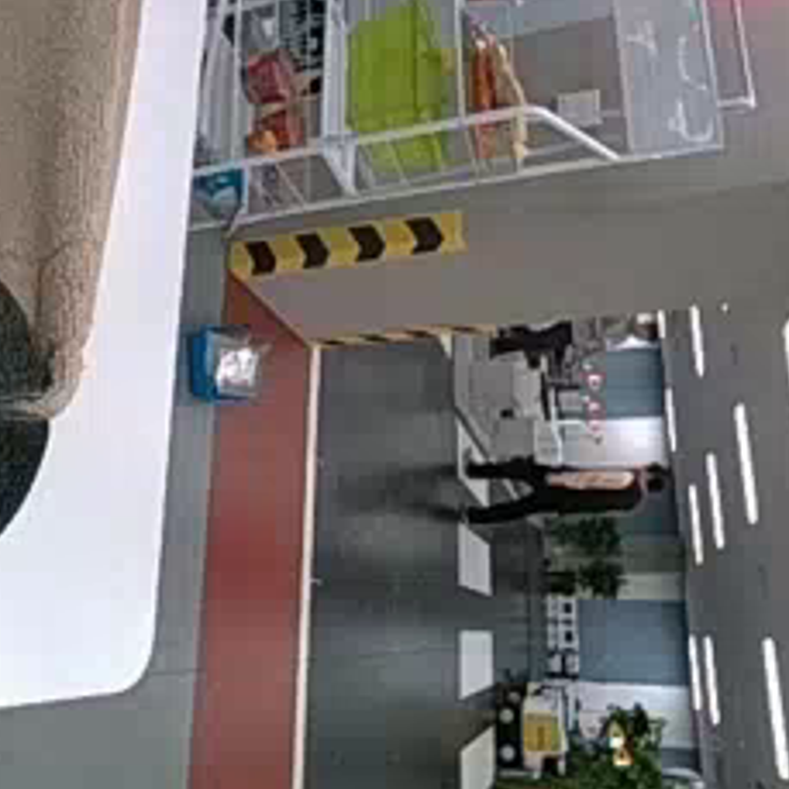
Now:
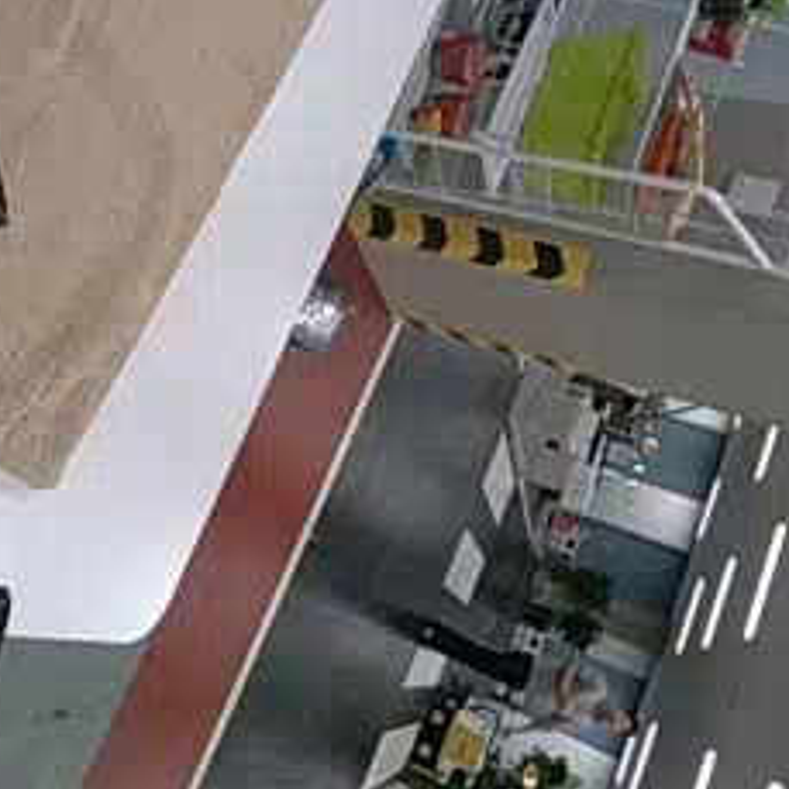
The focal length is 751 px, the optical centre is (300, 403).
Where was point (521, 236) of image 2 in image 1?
[391, 220]
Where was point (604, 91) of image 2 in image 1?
[409, 60]
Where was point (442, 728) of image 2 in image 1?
[515, 723]
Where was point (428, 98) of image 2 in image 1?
[257, 124]
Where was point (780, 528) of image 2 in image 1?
[738, 410]
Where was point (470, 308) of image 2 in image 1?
[375, 307]
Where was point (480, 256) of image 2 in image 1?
[363, 254]
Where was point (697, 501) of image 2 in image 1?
[658, 417]
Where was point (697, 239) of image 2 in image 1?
[545, 160]
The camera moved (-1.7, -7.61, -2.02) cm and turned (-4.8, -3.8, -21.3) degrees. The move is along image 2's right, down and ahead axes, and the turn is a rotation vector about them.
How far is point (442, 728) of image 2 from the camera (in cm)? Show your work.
In image 1: (515, 723)
Lens distortion: small
Without the rotation = (515, 723) rotated by (4.8, 3.8, 21.3) degrees = (442, 720)
Shift in y = 720 - 728 = -8 px, too small to triangulate
Estimated depth ~ 816.6 cm
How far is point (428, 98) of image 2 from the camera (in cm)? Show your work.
In image 1: (257, 124)
Lens distortion: small
Without the rotation = (257, 124) rotated by (4.8, 3.8, 21.3) degrees = (425, 63)
Shift in y = 63 - 98 = -35 px
Pixels from centre = 63 - 403 = -340 px
Depth = (focal length * move down - pixels from centre * move ahead) / shift = (751 * (-7.61) - (-340) * (-2.02)) / (-35) = (-5715.11 - 686.8) / (-35) = -6401.91 / (-35) = 182.9 cm
